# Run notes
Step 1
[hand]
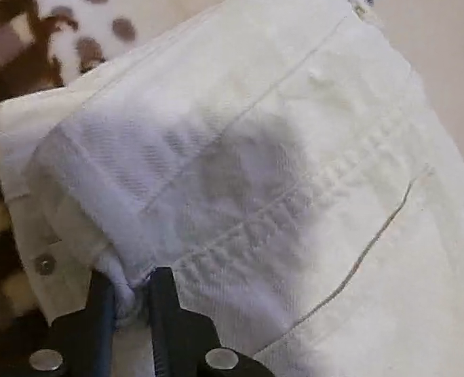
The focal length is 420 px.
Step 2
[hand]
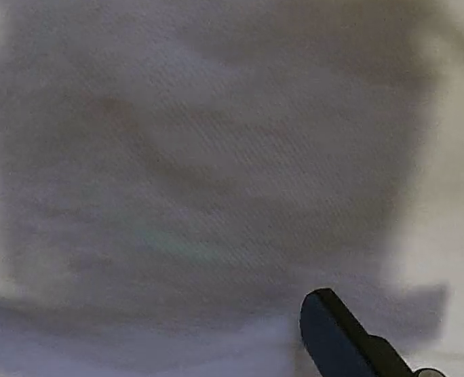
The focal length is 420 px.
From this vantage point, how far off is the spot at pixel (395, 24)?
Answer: 4.3 in.
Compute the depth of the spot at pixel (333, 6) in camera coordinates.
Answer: 4.2 in.
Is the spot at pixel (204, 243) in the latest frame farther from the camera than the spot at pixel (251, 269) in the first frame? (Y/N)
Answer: N.
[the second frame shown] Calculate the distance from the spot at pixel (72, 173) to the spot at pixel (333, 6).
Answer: 3.3 in.
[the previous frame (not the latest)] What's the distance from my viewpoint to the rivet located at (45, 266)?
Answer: 5.3 in.
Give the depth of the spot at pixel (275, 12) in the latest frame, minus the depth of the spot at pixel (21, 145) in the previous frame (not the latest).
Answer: -1.2 in.
